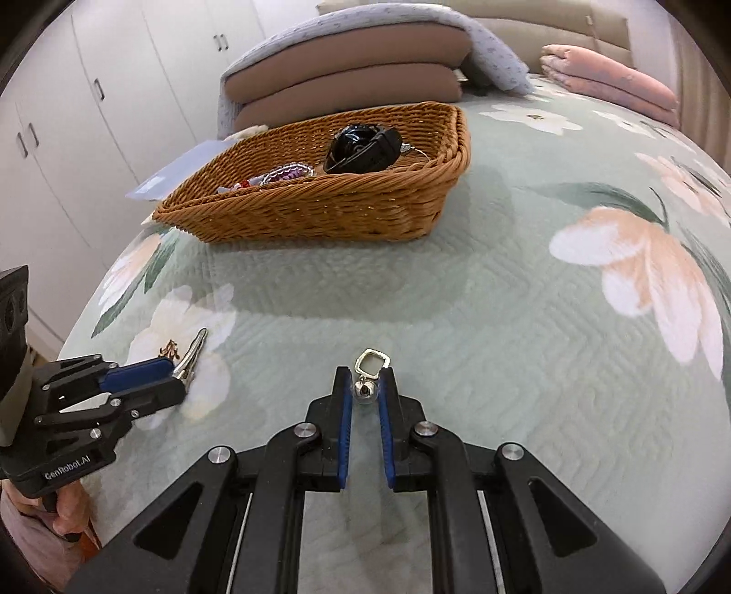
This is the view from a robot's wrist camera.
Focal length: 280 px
the spot at (252,462) depth:
6.8 cm
the spot at (406,293) vs the spot at (263,73) closest:
the spot at (406,293)
Euclidean distance the spot at (340,394) to the spot at (252,462):
4.2 cm
viewer distance to the spot at (363,415):
12.1 cm
depth reading for the spot at (340,394):
10.0 cm
the spot at (276,419) depth estimate:
12.9 cm
estimated depth of the spot at (436,178):
12.6 cm
